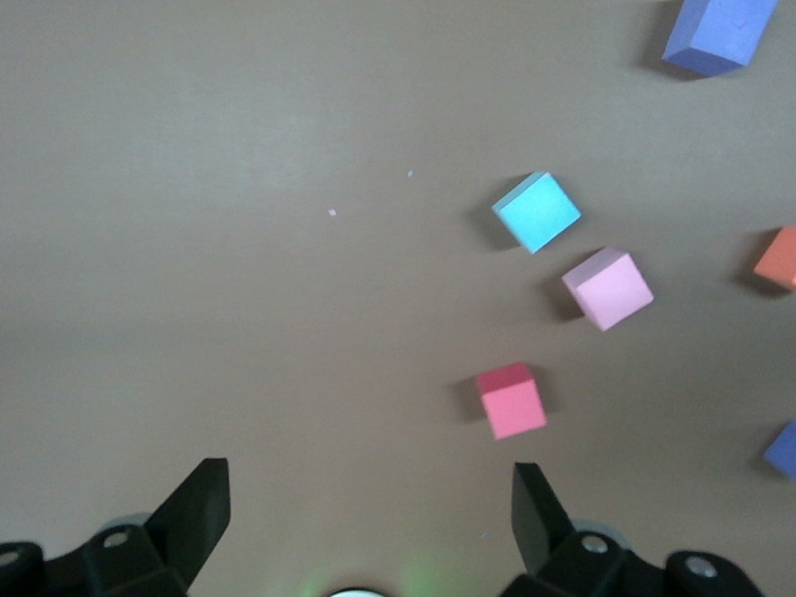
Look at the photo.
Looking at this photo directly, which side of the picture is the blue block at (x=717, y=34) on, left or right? right
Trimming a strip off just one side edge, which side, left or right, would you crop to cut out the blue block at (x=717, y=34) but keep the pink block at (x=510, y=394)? right
